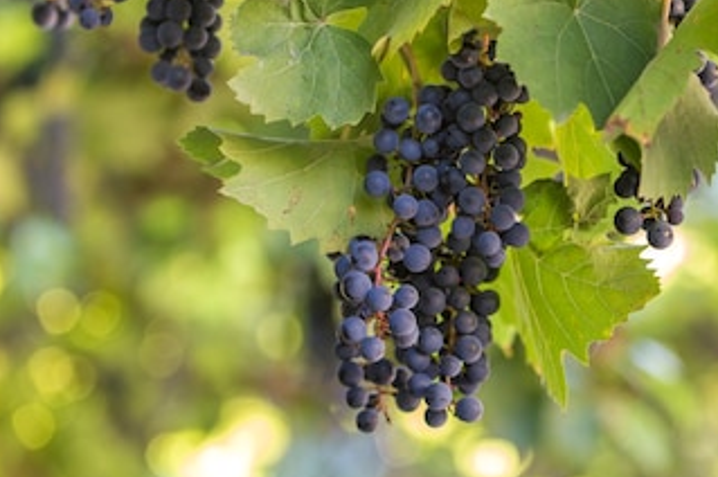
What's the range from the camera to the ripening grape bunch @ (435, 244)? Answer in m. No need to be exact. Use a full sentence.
The picture puts the ripening grape bunch @ (435, 244) at a depth of 1.2 metres.
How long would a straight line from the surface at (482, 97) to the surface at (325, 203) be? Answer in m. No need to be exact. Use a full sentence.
The distance separating the surface at (482, 97) and the surface at (325, 203) is roughly 0.1 metres.
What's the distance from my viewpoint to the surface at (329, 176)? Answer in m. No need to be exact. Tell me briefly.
The camera depth at the surface at (329, 176) is 1.3 metres.
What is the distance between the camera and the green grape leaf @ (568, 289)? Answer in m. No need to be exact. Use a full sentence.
Relative to the camera, the green grape leaf @ (568, 289) sits at a depth of 1.3 metres.
